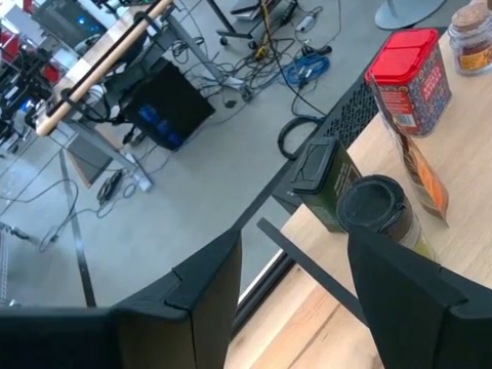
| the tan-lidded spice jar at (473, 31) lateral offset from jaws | Right: 18 centimeters |
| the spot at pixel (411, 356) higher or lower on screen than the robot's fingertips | Lower |
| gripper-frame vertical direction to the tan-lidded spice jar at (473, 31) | Up |
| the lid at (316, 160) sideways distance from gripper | Right: 3 centimeters |
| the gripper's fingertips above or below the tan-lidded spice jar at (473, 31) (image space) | Below |
